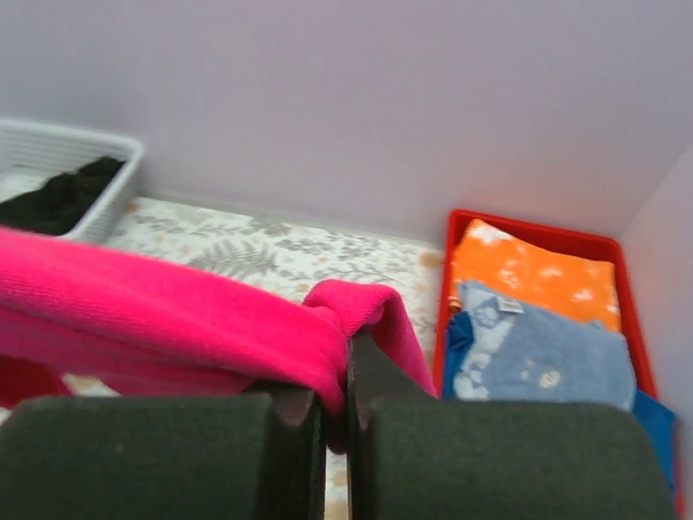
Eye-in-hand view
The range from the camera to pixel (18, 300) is 8.2 cm.
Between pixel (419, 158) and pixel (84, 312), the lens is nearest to pixel (84, 312).
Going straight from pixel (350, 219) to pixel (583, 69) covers 44.4 cm.
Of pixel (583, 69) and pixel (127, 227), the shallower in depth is pixel (583, 69).
